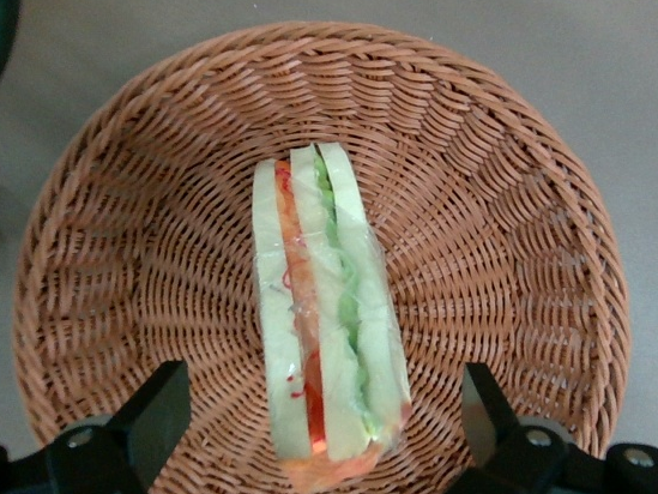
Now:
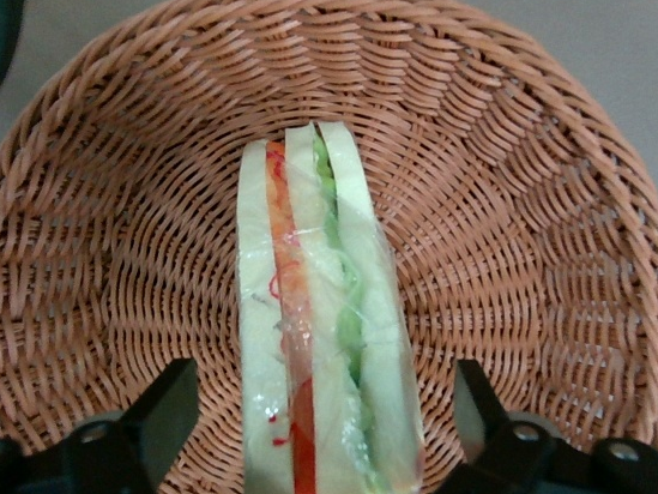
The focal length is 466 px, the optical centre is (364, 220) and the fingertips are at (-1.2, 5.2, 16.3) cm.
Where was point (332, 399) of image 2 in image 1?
[335, 362]
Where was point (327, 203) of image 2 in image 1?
[327, 211]
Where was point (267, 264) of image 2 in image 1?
[280, 262]
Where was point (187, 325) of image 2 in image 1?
[208, 320]
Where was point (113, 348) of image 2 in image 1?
[143, 342]
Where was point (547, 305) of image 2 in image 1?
[519, 294]
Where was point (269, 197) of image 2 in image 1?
[279, 207]
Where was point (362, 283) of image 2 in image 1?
[357, 274]
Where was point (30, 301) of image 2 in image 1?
[75, 302]
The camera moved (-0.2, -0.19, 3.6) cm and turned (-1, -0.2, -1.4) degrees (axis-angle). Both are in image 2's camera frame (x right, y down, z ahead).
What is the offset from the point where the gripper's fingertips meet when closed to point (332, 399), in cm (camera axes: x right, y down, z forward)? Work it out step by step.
Match in image 1: (335, 362)
Lens distortion: small
With the camera's turn undone = (335, 362) rotated by (1, 0.2, 1.4) degrees = (333, 352)
Disparity in y = 352 - 399 = -47 px
Pixels from centre = 352 - 220 = 132 px
Depth = (focal length · move down - pixels from centre · move ahead) / disparity = (466 · (-0.19) - 132 · 3.6) / (-47) = (-88.54 - 475.2) / (-47) = -563.74 / (-47) = 12.0 cm
Right of the camera = (x - centre x) · depth / focal length = (332 - 364) · 12.0 / 466 = -0.8 cm
Down from the camera = (y - centre y) · depth / focal length = (399 - 220) · 12.0 / 466 = 4.6 cm
Offset = (right, down, depth) - fingertips = (-0.8, 4.6, 12.0) - (-1.2, 5.2, 16.3) = (0.4, -0.6, -4.3) cm
Is that point where the fingertips would close? maybe
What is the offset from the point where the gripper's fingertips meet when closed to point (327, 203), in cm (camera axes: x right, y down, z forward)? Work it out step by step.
Match in image 1: (327, 211)
Lens distortion: small
With the camera's turn undone = (327, 211) rotated by (1, 0.2, 1.4) degrees = (329, 202)
Disparity in x = 329 - 327 = 2 px, too small to triangulate
Depth ≈ 16.6 cm
Right of the camera = (x - centre x) · depth / focal length = (327 - 364) · 16.6 / 466 = -1.3 cm
Down from the camera = (y - centre y) · depth / focal length = (203 - 220) · 16.6 / 466 = -0.6 cm
Offset = (right, down, depth) - fingertips = (-1.3, -0.6, 16.6) - (-1.2, 5.2, 16.3) = (-0.1, -5.8, 0.3) cm
Is that point where the fingertips would close? no
